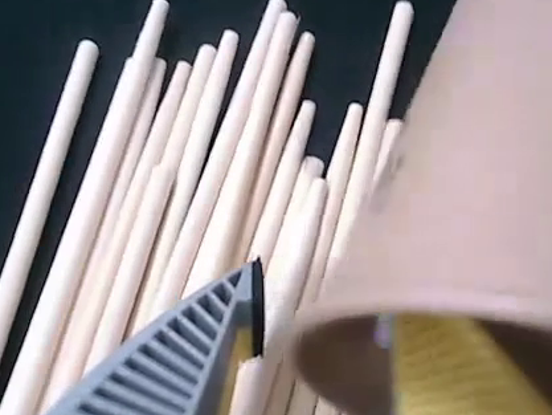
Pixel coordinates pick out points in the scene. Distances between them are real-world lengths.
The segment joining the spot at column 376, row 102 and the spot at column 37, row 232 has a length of 10cm.
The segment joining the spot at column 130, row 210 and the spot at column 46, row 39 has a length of 7cm.
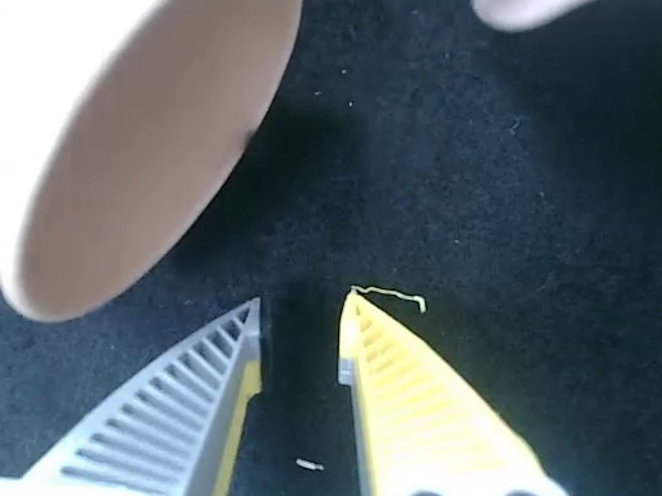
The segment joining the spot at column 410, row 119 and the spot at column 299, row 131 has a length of 3cm.
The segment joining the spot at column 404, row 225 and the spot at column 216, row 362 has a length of 6cm.
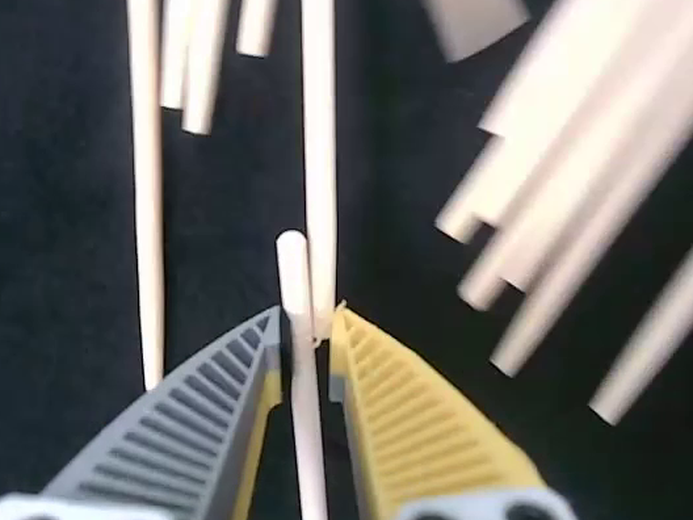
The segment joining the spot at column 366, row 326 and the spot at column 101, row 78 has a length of 8cm.
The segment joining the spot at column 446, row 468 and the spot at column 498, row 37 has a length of 9cm.
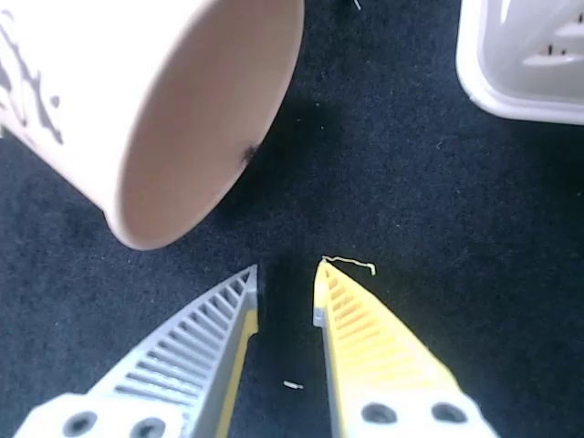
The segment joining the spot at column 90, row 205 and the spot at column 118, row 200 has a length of 8cm.
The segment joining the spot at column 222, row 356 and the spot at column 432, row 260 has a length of 8cm.
